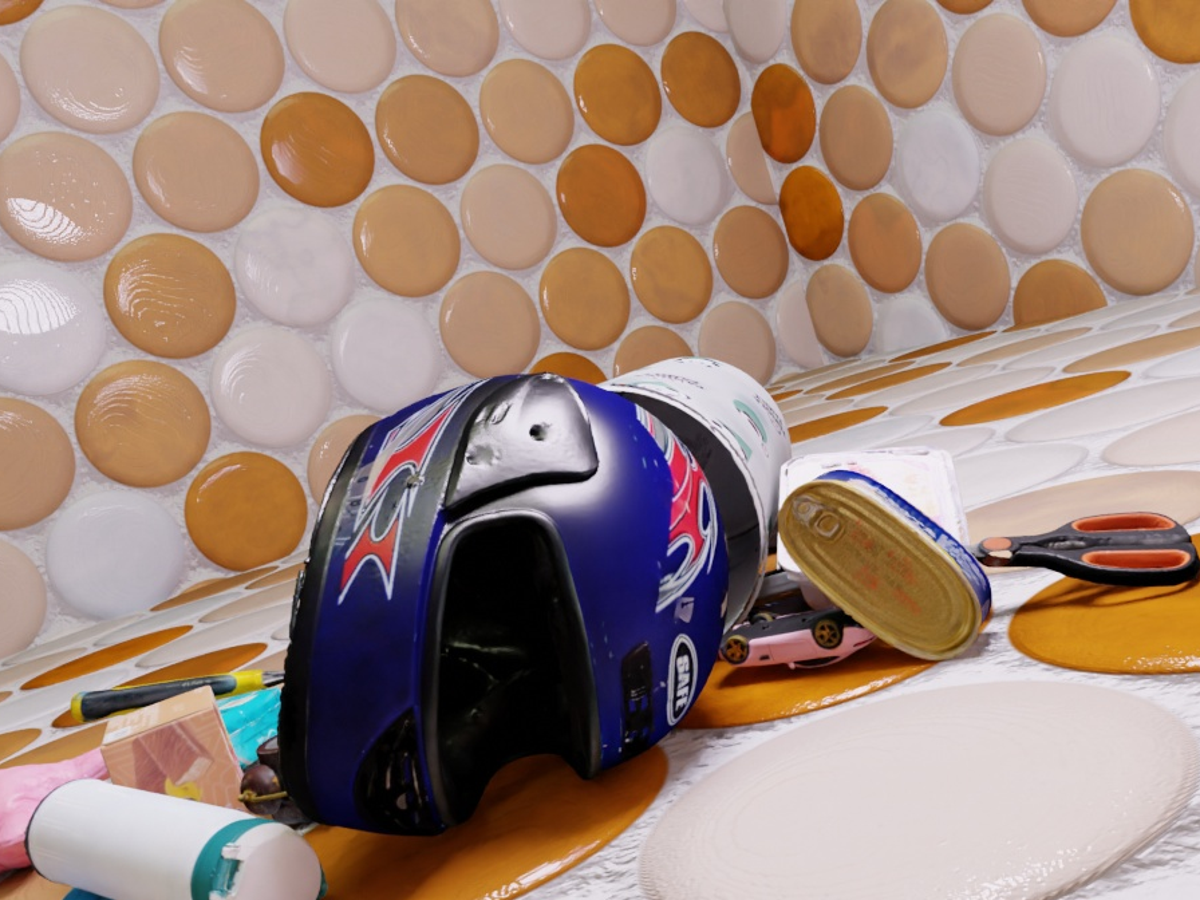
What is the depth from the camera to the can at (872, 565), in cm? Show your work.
Opposite edges: (791, 491), (978, 635)
True span across the view ≈ 15.4 cm
Span in pixels = sqrt((978 - 791)^2 + (635 - 491)^2) = 236 px
Focal length ≈ 1230 px
Depth = focal length * true span / span in pixels = 1230 * 15.4 / 236 = 80.3 cm
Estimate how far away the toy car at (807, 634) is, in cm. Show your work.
Opposite edges: (721, 651), (877, 638)
True span across the view ≈ 10.8 cm
Span in pixels = sqrt((877 - 721)^2 + (651 - 638)^2) = 157 px
Depth = focal length * true span / span in pixels = 1230 * 10.8 / 157 = 84.6 cm
